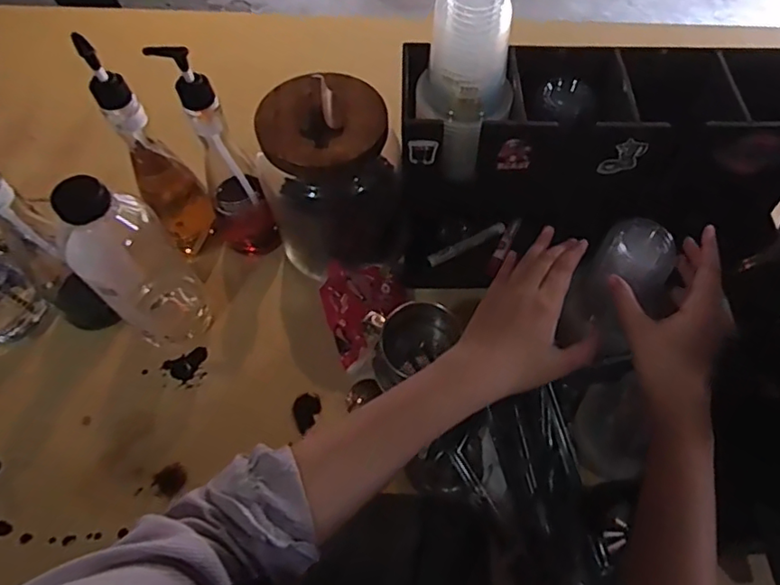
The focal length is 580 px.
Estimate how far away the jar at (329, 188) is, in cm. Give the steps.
Edges: (324, 73), (324, 280)
Actual span ≈ 22.6 cm
Span in pixels = 280 - 73 = 207 px
Depth = focal length * actual span / span in pixels = 580 * 22.6 / 207 = 63.3 cm
